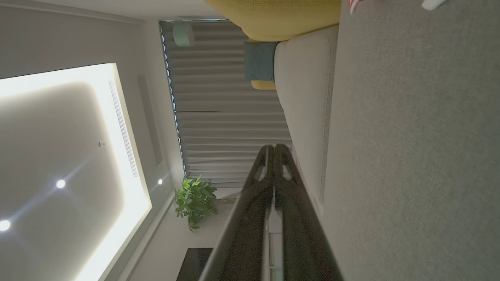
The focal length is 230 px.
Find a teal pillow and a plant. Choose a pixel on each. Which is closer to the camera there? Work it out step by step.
Teal pillow: at (254, 54), depth ≈ 274.5 cm
Plant: at (195, 196), depth ≈ 357.8 cm
Depths: 274.5 < 357.8
Answer: teal pillow
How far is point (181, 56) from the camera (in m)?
3.669
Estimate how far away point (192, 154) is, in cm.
426.6
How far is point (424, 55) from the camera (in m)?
0.163
